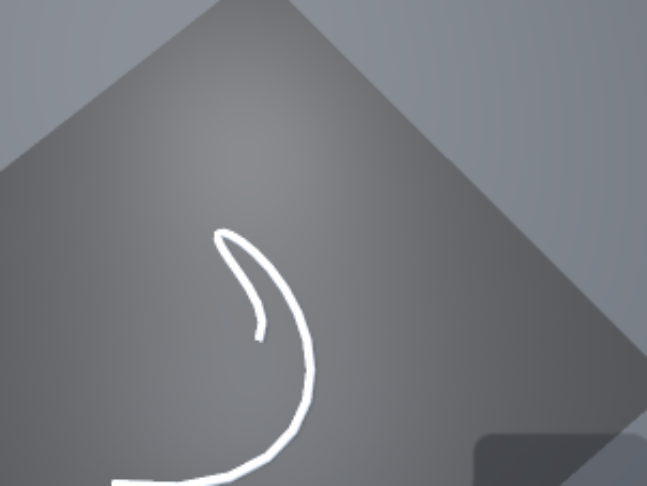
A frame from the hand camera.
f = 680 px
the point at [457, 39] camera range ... 453 mm
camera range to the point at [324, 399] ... 392 mm
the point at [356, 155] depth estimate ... 432 mm
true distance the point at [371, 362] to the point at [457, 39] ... 216 mm
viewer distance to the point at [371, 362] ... 397 mm
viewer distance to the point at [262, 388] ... 395 mm
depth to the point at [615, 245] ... 412 mm
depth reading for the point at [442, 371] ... 394 mm
